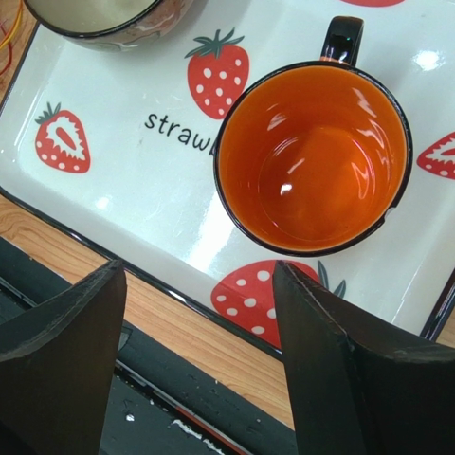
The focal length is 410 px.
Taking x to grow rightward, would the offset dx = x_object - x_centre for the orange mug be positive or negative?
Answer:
positive
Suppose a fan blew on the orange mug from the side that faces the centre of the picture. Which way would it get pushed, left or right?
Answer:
right
